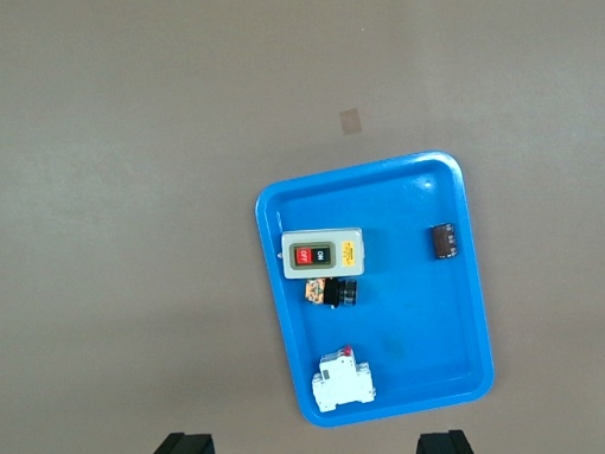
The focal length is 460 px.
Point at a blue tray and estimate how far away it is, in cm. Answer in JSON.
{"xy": [416, 325], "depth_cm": 62.6}
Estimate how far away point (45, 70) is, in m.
0.584
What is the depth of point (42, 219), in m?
0.614
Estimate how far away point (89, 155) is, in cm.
59.9
